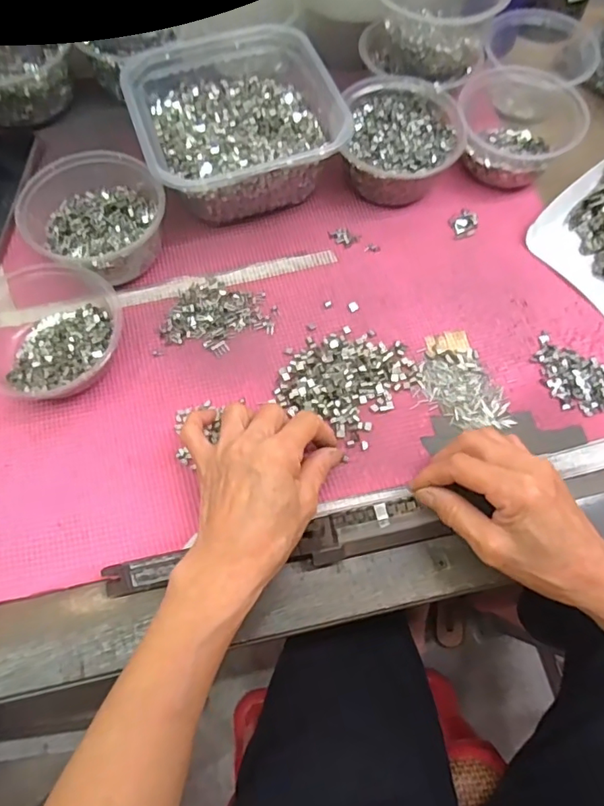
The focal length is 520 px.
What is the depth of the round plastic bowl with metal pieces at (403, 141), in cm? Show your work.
Edge pixels: (403, 76), (403, 206)
Physical span: about 12.1 cm
Apparent span = 206 - 76 = 130 px
Depth = focal length * physical span / apparent span = 520 * 12.1 / 130 = 48.4 cm
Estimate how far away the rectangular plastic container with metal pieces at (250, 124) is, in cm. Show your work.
Edge pixels: (142, 152), (342, 97)
Physical span: about 19.3 cm
Apparent span = sqrt((342 - 142)^2 + (152 - 97)^2) = 207 px
Depth = focal length * physical span / apparent span = 520 * 19.3 / 207 = 48.5 cm
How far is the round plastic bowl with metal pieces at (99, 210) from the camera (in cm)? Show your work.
Edge pixels: (15, 216), (164, 216)
Physical span: about 12.8 cm
Apparent span = 164 - 15 = 149 px
Depth = focal length * physical span / apparent span = 520 * 12.8 / 149 = 44.7 cm
